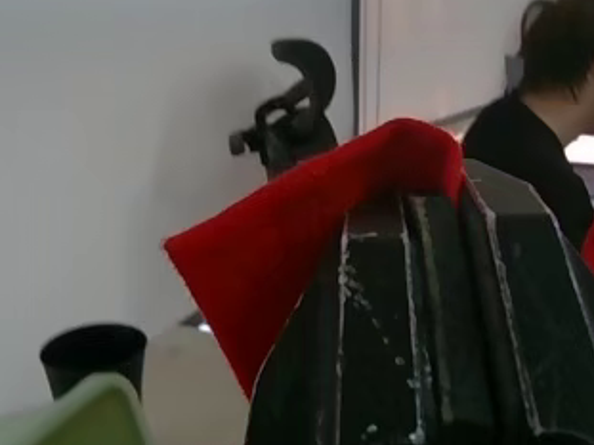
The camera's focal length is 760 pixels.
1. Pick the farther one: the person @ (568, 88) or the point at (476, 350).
the person @ (568, 88)
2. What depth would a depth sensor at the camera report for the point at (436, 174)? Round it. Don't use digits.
nine centimetres
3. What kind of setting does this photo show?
It is an indoor space with a plain, pale wall.
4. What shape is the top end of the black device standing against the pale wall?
Curved, like a hook
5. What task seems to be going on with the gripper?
Picking up or moving a red cloth
